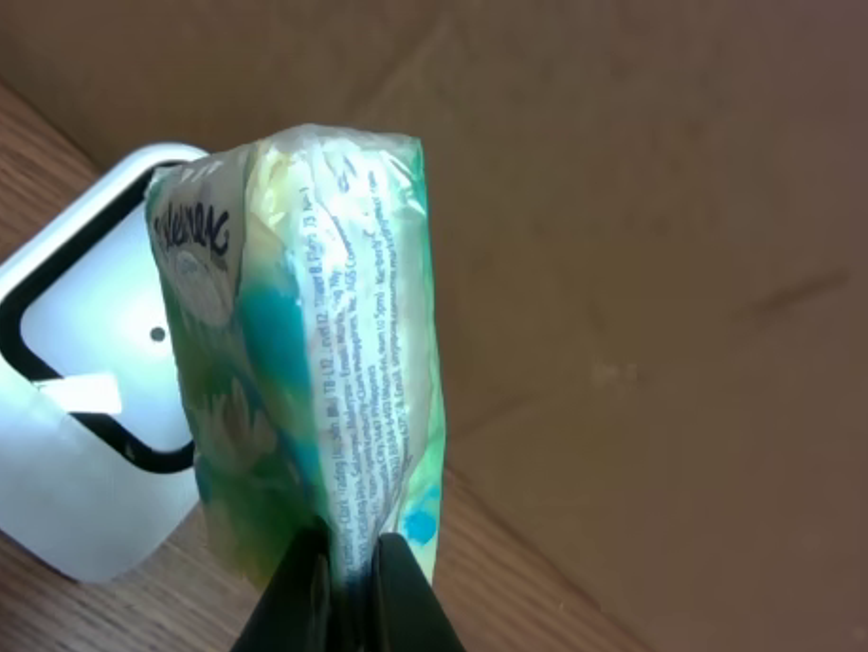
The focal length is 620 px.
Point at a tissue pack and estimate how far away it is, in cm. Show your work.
Position in the image: (309, 325)
Opposite edges: (280, 133), (314, 530)
Size in pixels = √((314 − 280)² + (530 − 133)²) = 398 px
Physical size ≈ 5.4 cm
Distance = focal length × physical size ÷ size in pixels = 620 × 5.4 ÷ 398 = 8.4 cm
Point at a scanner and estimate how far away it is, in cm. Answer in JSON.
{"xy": [4, 472], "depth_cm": 17.7}
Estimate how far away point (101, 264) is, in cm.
18.4
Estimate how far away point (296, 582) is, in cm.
7.4
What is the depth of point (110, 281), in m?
0.184
